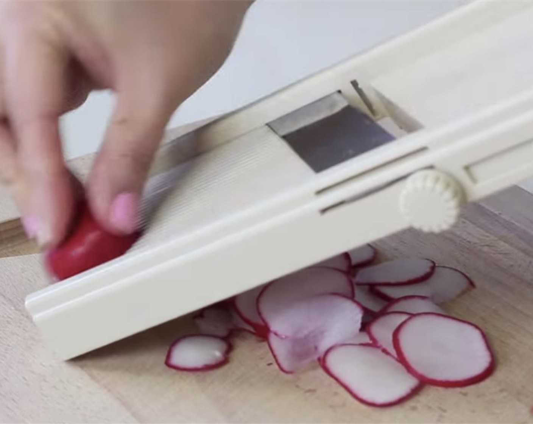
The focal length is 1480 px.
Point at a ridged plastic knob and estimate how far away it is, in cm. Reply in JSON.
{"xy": [431, 201], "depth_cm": 53.7}
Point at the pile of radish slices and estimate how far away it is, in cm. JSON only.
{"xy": [351, 327], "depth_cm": 59.9}
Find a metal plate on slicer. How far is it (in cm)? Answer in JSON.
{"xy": [329, 132], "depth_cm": 60.0}
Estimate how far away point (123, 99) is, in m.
0.575
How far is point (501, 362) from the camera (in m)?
0.581
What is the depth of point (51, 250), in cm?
58.8
